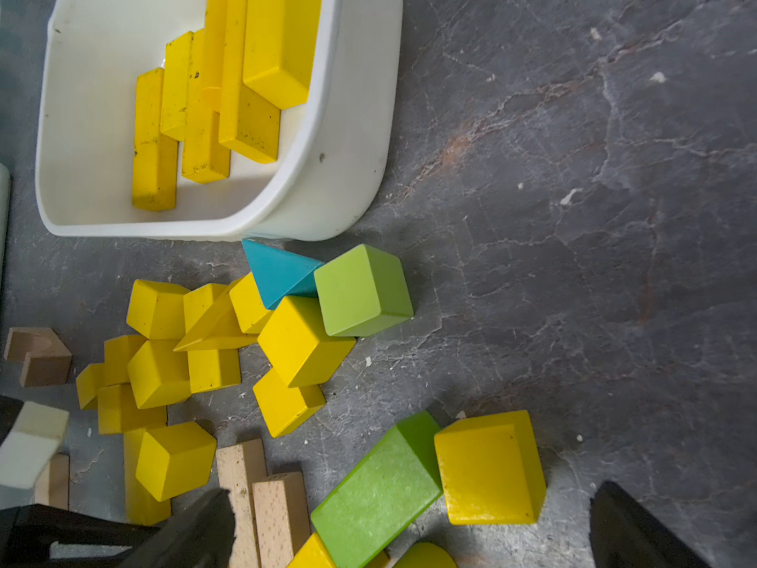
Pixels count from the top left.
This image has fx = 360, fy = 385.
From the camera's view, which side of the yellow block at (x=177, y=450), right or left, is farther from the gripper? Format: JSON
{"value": "left"}
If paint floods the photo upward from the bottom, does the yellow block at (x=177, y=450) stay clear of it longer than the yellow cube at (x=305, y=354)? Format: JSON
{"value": "no"}
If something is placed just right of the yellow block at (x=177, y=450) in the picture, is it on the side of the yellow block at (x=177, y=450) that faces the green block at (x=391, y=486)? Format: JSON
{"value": "yes"}
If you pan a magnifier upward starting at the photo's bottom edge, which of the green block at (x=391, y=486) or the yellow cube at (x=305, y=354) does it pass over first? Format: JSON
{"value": "the green block"}
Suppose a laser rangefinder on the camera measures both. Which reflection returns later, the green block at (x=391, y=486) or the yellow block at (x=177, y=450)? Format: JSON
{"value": "the yellow block"}
